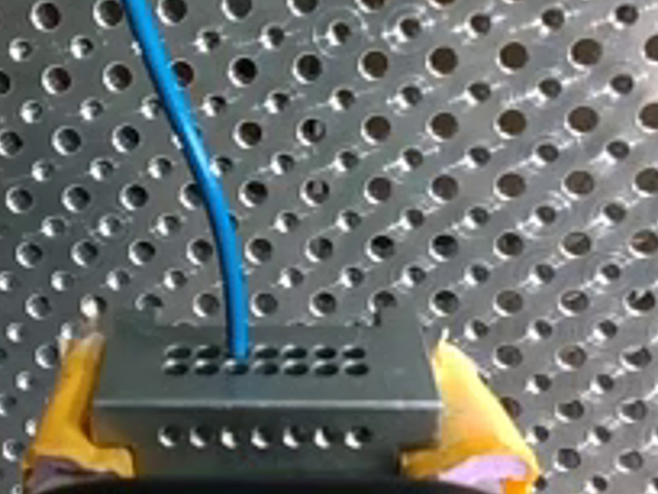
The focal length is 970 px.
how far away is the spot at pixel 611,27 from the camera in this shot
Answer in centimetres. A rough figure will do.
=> 28 centimeters
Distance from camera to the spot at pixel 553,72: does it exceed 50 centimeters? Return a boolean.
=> False
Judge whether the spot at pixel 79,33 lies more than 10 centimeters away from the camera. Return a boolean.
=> True
